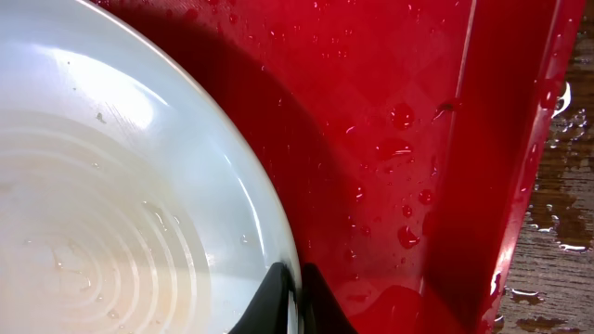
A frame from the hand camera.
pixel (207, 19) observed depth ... 8.1 centimetres.
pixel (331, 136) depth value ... 8.7 centimetres.
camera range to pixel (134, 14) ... 8.3 centimetres.
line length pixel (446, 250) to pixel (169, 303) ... 9.5 centimetres.
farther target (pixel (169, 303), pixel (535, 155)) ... Pixel (169, 303).
